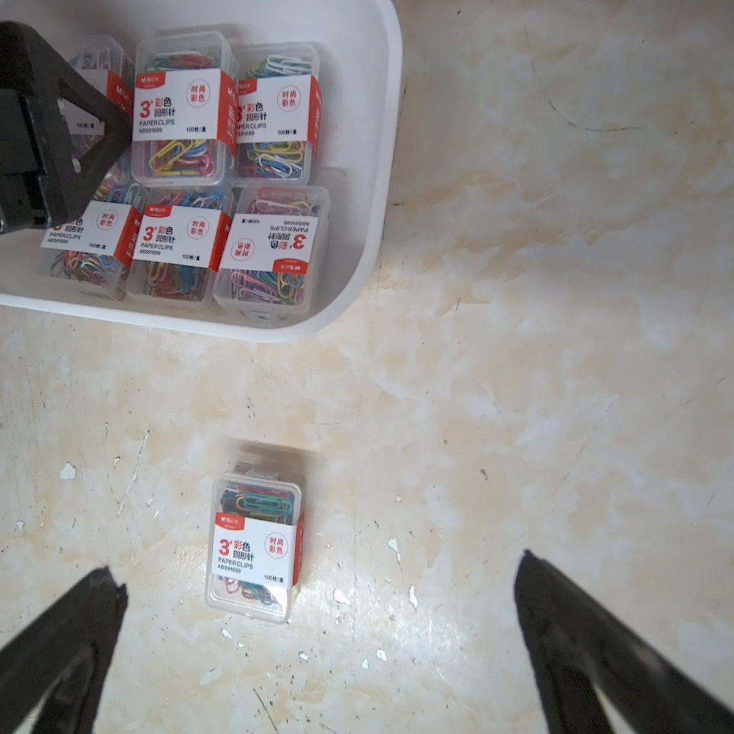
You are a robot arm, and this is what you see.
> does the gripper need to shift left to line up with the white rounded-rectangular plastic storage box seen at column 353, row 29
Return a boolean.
false
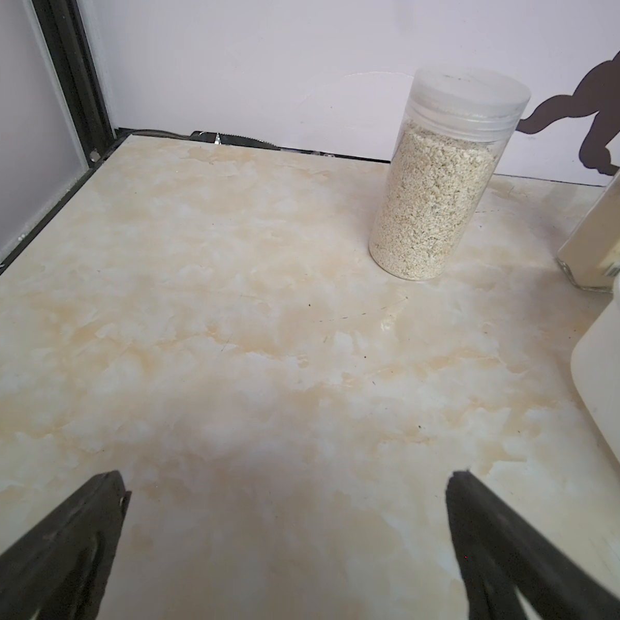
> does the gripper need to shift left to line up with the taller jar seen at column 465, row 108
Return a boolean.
false
